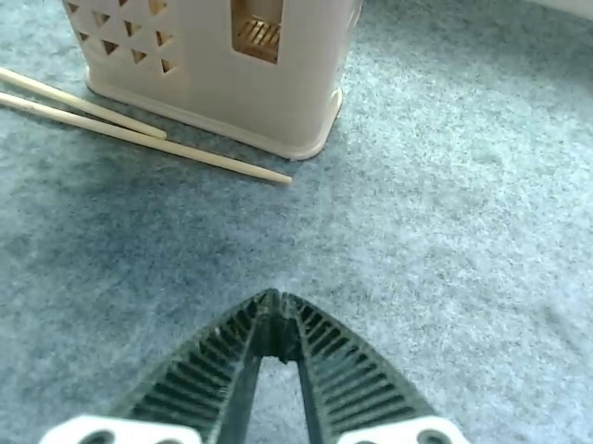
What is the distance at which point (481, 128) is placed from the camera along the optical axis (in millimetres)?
273

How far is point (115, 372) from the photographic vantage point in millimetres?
162

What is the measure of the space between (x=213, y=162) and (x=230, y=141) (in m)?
0.02

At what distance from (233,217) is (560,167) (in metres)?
0.21

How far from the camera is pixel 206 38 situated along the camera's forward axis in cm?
18.9

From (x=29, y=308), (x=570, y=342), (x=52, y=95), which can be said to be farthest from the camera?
(x=52, y=95)

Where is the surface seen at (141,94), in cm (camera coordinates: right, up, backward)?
(-9.2, 7.1, -23.2)

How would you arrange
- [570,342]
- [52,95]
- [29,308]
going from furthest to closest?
[52,95] > [570,342] > [29,308]

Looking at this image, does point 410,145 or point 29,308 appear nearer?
point 29,308

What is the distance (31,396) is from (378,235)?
0.16 m

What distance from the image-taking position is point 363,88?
276 mm

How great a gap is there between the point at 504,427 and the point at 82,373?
170 millimetres

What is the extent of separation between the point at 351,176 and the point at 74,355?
15.6 cm

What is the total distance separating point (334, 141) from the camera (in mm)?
246

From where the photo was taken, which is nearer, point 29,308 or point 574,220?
point 29,308

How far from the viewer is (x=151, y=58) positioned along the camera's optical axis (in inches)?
8.22

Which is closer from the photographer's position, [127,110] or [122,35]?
[122,35]

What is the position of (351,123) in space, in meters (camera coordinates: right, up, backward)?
(0.027, 0.061, -0.256)

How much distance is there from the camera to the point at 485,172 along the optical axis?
0.824 feet

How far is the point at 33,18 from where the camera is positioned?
262mm

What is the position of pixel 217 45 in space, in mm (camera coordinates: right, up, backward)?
(-41, 80, -190)

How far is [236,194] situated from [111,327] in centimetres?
8.4

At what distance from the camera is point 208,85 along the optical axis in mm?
211
